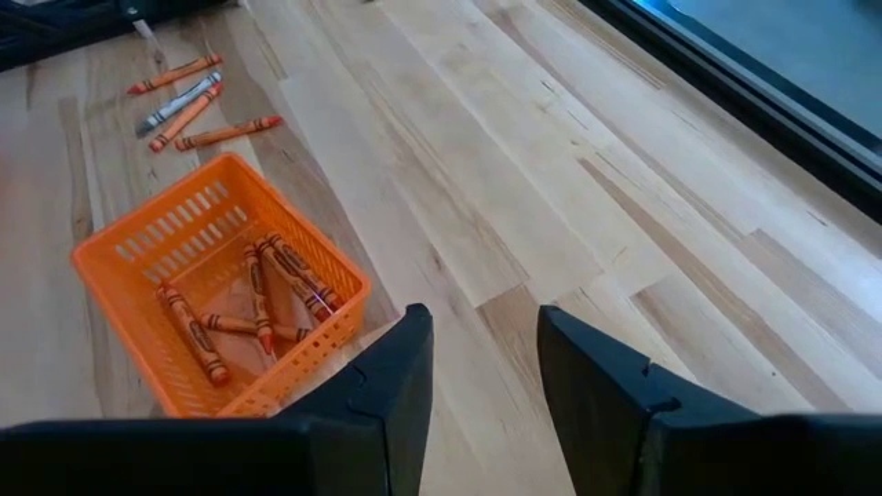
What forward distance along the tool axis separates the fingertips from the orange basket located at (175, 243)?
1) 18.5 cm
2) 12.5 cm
1)
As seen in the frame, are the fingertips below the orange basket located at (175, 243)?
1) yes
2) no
1)
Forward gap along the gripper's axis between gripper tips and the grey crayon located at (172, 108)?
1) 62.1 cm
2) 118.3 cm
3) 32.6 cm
3)
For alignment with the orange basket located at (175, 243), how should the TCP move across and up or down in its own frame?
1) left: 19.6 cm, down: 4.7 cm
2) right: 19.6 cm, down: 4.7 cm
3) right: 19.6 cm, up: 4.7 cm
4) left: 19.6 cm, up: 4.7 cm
1)
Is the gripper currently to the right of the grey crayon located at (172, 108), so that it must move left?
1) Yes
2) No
1)
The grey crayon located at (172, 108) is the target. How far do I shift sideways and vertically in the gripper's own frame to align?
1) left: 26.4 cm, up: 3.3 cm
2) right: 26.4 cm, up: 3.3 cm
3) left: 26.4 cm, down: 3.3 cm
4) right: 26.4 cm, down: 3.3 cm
1)
